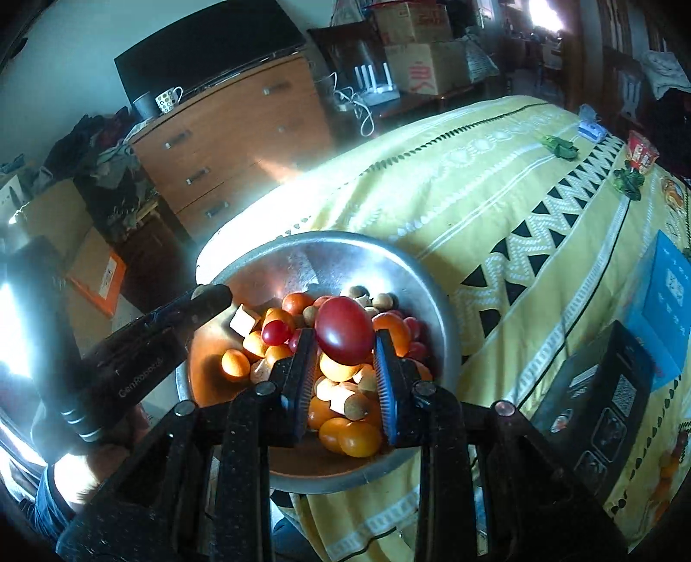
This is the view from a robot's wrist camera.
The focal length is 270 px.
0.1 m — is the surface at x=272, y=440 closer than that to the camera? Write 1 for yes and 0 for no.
1
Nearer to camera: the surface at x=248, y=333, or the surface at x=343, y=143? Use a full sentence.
Between the surface at x=248, y=333 and the surface at x=343, y=143, the one that comes first in depth is the surface at x=248, y=333.
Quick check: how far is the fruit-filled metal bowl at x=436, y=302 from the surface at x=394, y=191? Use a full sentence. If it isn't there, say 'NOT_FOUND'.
The Euclidean distance from the fruit-filled metal bowl at x=436, y=302 to the surface at x=394, y=191 measures 0.276 m.
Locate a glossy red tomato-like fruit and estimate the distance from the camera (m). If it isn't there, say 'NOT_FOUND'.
x=344, y=330, 0.106 m
